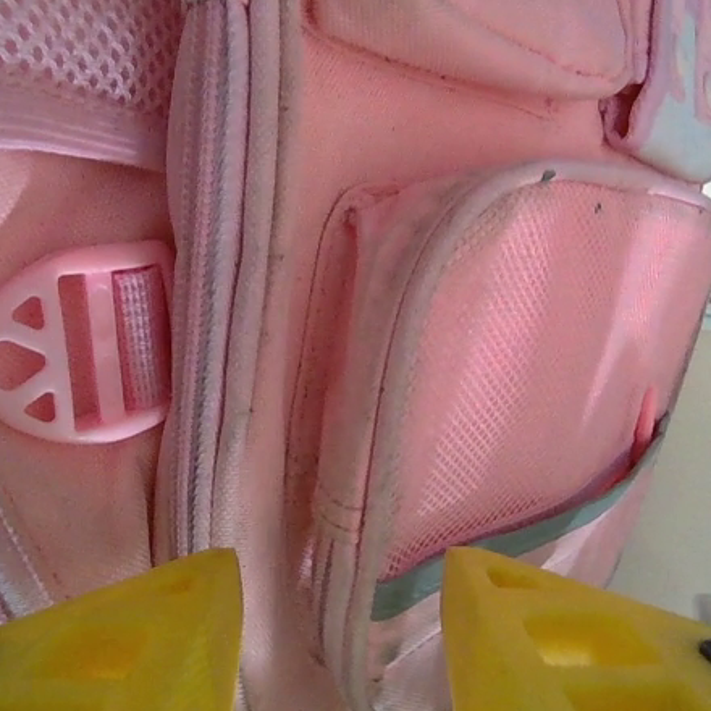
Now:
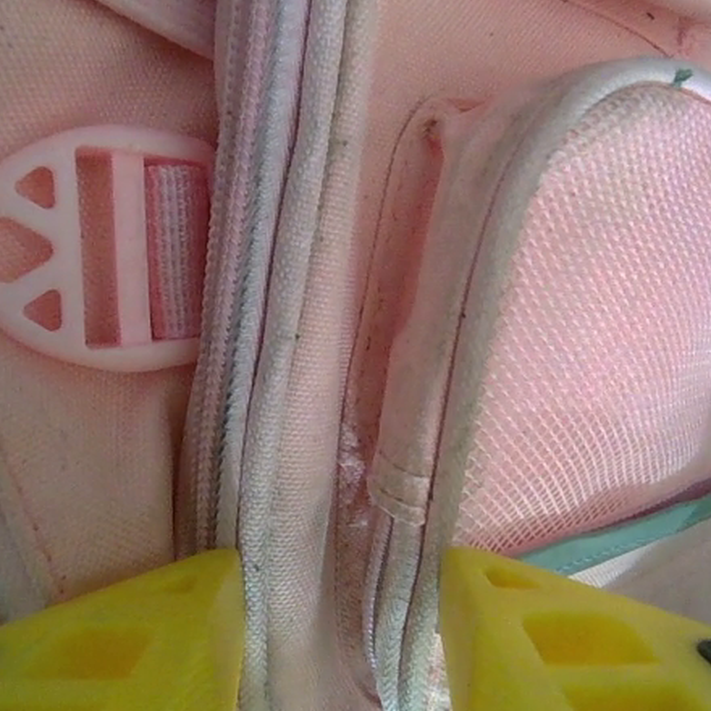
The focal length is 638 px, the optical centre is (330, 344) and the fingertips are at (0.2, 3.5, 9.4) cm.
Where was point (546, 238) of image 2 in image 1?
[445, 320]
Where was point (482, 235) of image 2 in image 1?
[394, 330]
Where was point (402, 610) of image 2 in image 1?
[344, 607]
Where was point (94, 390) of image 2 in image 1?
[84, 461]
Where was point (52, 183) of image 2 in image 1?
[41, 308]
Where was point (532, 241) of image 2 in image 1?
[434, 326]
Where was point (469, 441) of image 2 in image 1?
[391, 480]
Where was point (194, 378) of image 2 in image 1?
[163, 439]
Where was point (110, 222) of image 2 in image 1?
[88, 328]
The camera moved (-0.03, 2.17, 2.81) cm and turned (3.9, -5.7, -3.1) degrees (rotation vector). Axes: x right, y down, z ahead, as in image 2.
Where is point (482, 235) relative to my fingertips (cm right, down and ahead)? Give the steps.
Same point in image 1: (394, 330)
Lens distortion: small
With the camera's turn undone = (394, 330) rotated by (-3.9, 5.7, 3.1) degrees = (459, 379)
Disparity in y = 379 - 235 = 144 px
Pixels from centre = 379 - 344 = 35 px
Depth = (focal length * move down - pixels from centre * move ahead) / disparity = (638 * 2.17 - 35 * 2.81) / 144 = (1384.46 - 98.35) / 144 = 1286.11 / 144 = 8.9 cm
Right of the camera = (x - centre x) * depth / focal length = (482 - 330) * 8.9 / 638 = 2.1 cm
Down from the camera = (y - centre y) * depth / focal length = (235 - 344) * 8.9 / 638 = -1.5 cm
From the fingertips = (right, down, depth) - fingertips = (2.1, -1.5, 8.9) - (0.2, 3.5, 9.4) = (1.9, -5.0, -0.5) cm
Between the fingers? no
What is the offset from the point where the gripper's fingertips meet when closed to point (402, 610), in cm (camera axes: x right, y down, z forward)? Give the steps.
Same point in image 1: (344, 607)
Lens distortion: small
With the camera's turn undone = (344, 607) rotated by (-3.9, 5.7, 3.1) degrees = (393, 663)
Disparity in y = 663 - 610 = 53 px
Pixels from centre = 663 - 344 = 319 px
Depth = (focal length * move down - pixels from centre * move ahead) / disparity = (638 * 2.17 - 319 * 2.81) / 53 = (1384.46 - 896.39) / 53 = 488.07 / 53 = 9.2 cm
Right of the camera = (x - centre x) * depth / focal length = (402 - 330) * 9.2 / 638 = 1.0 cm
Down from the camera = (y - centre y) * depth / focal length = (610 - 344) * 9.2 / 638 = 3.8 cm
From the fingertips = (right, down, depth) - fingertips = (1.0, 3.8, 9.2) - (0.2, 3.5, 9.4) = (0.8, 0.3, -0.2) cm
Between the fingers? yes
